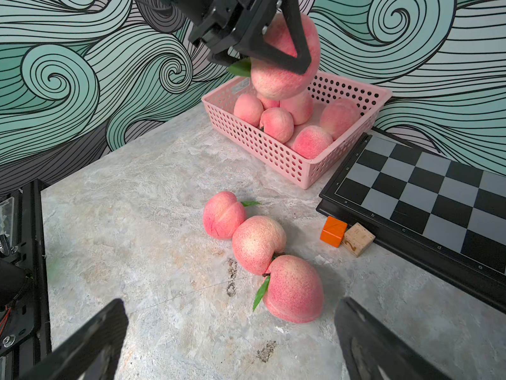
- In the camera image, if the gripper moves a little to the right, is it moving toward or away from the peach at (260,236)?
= toward
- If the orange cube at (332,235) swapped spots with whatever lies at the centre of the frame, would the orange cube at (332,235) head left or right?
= left
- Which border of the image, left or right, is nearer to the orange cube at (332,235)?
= right
